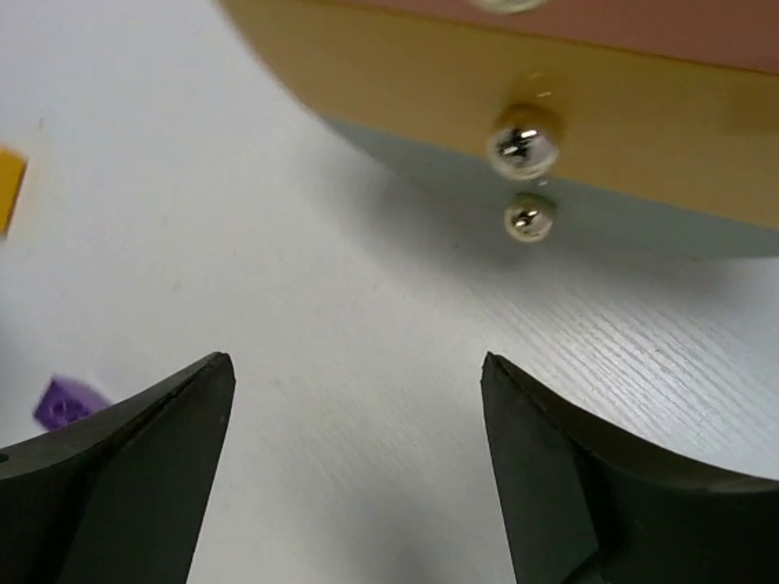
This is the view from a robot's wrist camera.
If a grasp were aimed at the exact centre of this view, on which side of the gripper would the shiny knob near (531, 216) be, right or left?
Right
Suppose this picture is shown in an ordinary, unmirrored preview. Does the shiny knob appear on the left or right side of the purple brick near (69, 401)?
Right
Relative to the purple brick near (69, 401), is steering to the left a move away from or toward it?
Toward
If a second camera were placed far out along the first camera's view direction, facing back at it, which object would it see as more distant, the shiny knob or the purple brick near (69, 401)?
The shiny knob
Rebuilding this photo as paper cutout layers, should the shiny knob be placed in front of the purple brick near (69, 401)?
Yes
